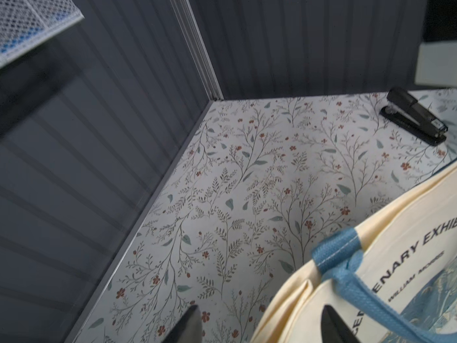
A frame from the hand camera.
[INFO] vertical aim offset for the handle near x=339, y=263, gripper frame: 0.3 cm up
[INFO] L/R of the bag near x=413, y=237 w.r.t. gripper: Right
[INFO] the handle near x=339, y=263 lateral offset from jaws: 4.2 cm right
